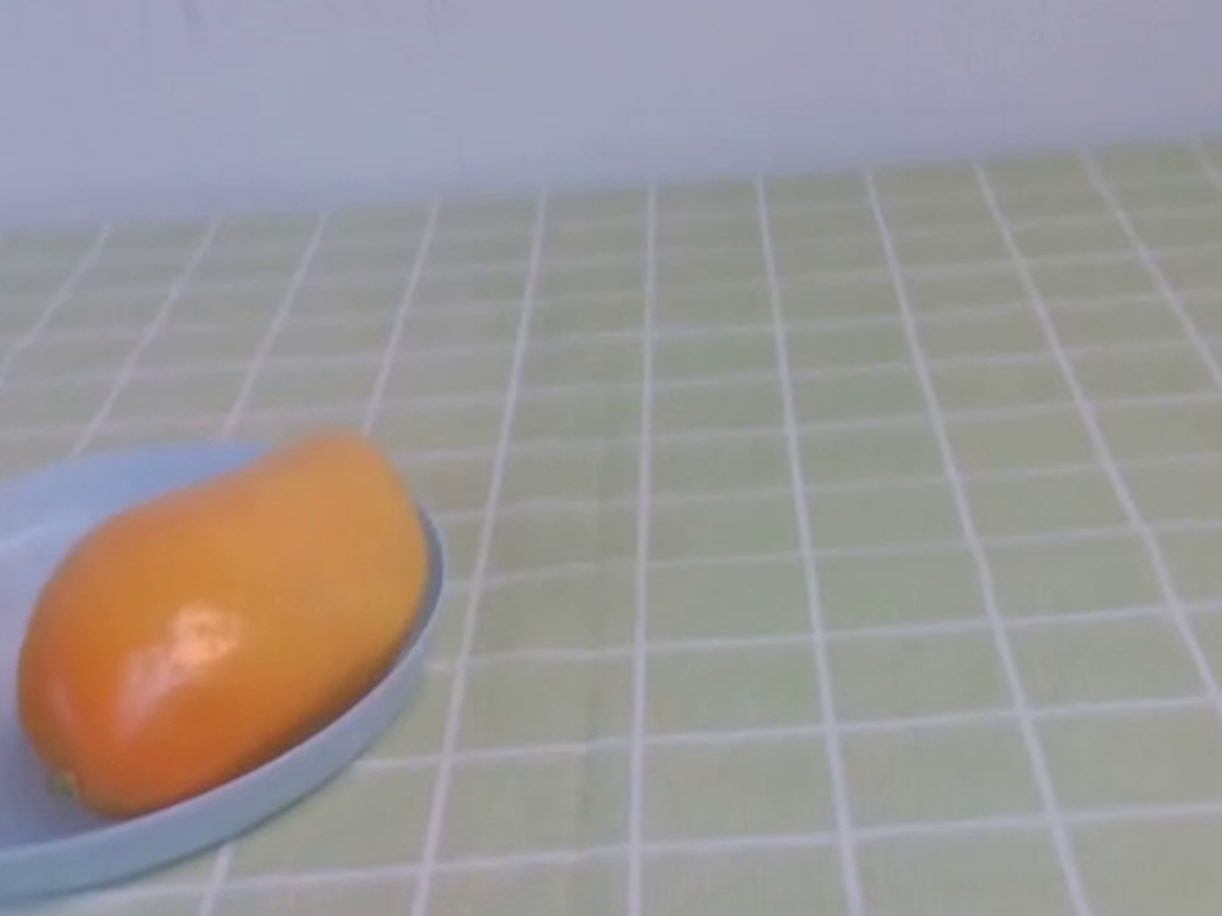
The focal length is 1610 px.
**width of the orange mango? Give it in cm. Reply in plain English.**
Approximately 7.1 cm.

